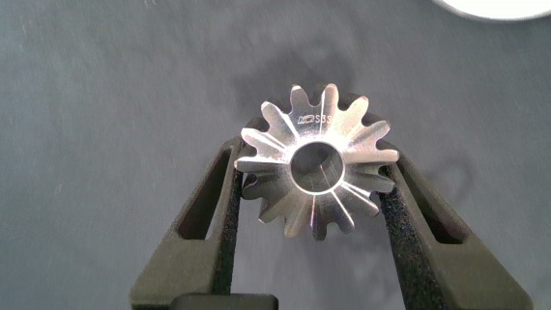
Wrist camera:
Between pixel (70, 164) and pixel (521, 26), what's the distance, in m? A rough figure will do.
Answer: 0.26 m
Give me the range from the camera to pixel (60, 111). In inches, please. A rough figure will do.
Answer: 7 in
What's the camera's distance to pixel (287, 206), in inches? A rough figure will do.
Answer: 4 in
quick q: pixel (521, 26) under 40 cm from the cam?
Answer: yep
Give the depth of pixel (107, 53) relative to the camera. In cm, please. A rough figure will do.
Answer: 17 cm
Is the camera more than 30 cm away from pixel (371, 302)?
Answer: nope
